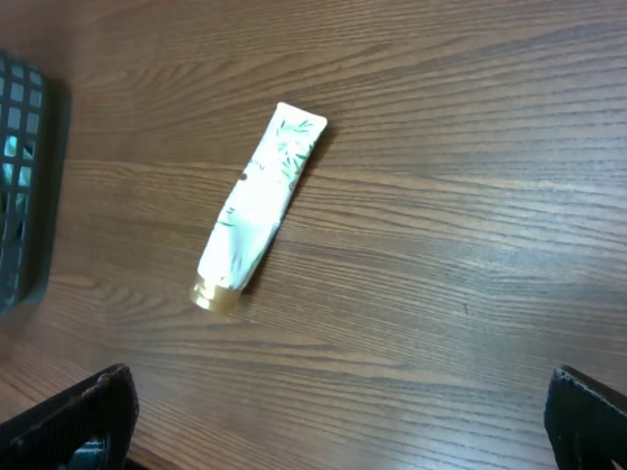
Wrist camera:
How far apart are the spot at pixel (311, 175) and the spot at pixel (273, 368) in real space, point to point?
Answer:
19.8cm
From the viewpoint of this shot, is the spot at pixel (423, 90) under 60cm away? Yes or no?
Answer:
Yes
Give the depth of the spot at pixel (480, 364) relative to the camera.
Answer:
33.0cm
